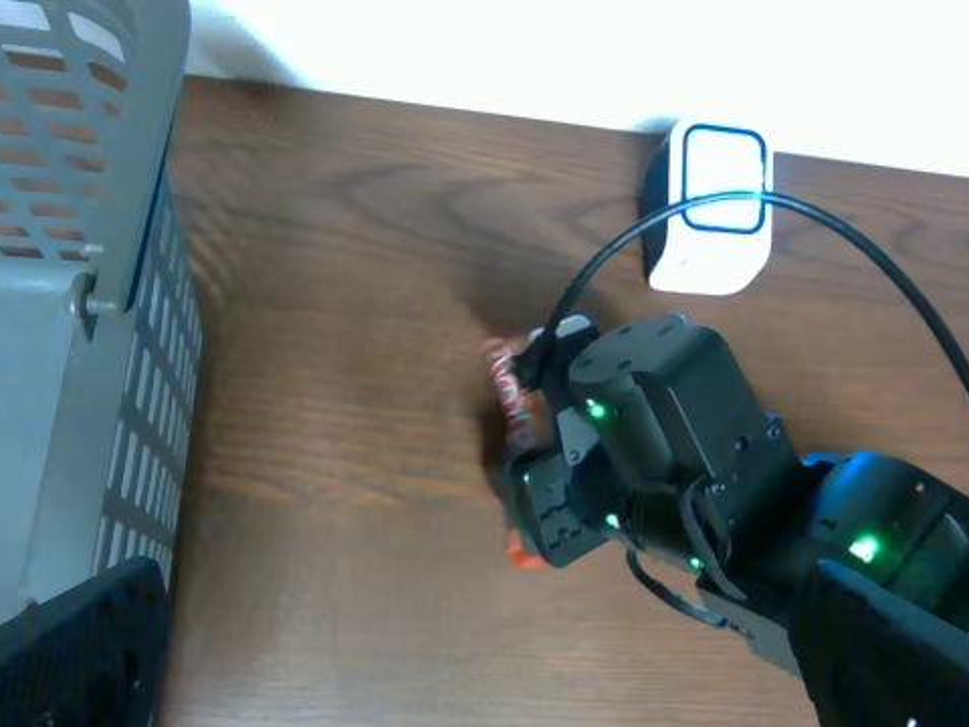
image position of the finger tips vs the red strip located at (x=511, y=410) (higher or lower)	Lower
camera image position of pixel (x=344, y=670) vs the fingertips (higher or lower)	Lower
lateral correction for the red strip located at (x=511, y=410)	Right
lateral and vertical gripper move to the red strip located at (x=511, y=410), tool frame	2.4 cm to the right, 13.6 cm down
